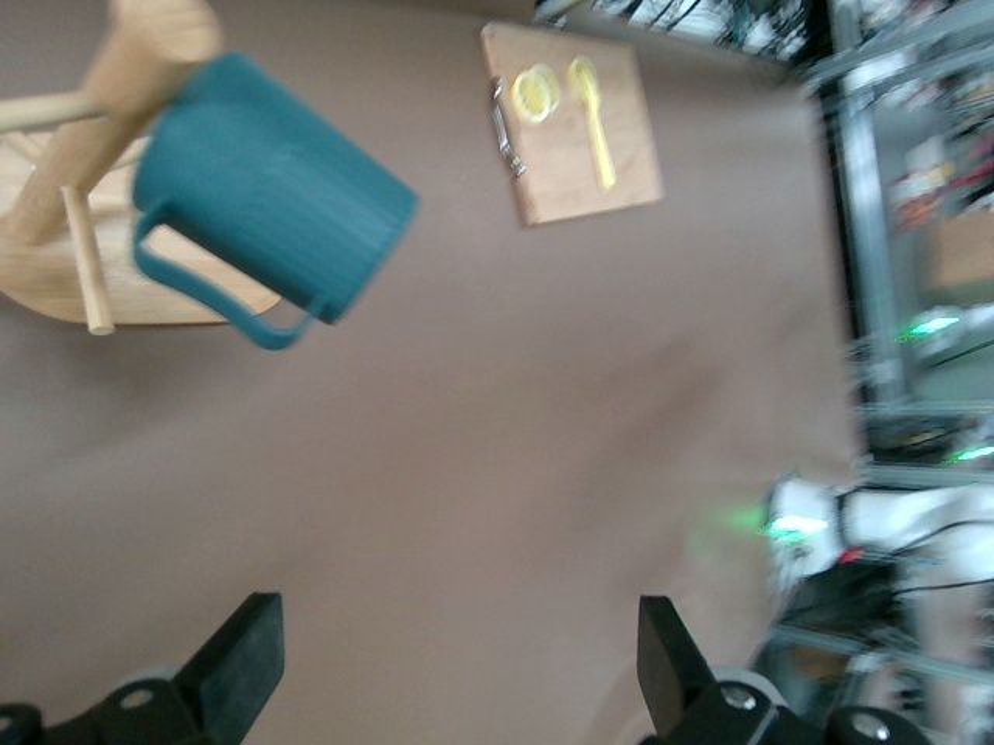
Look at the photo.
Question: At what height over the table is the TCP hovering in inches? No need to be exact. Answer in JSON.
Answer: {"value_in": 15}

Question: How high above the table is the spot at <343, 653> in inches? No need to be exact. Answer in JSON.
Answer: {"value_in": 0}

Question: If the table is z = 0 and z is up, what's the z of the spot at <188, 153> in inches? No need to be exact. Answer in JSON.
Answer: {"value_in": 10}

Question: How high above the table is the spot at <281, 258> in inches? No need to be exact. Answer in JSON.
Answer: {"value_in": 10}

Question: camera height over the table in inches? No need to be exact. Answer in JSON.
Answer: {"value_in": 20}

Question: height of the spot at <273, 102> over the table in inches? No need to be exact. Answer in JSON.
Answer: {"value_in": 11}

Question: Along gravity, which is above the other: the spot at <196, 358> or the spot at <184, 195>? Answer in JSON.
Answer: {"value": "spot at <184, 195>"}

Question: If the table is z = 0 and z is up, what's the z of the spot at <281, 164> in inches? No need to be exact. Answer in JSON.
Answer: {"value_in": 11}

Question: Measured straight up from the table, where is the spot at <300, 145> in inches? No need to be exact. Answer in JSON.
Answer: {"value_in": 11}

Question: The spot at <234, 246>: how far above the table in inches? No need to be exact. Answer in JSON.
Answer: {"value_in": 10}

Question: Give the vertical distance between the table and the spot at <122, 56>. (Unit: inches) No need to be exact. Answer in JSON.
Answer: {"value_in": 11}

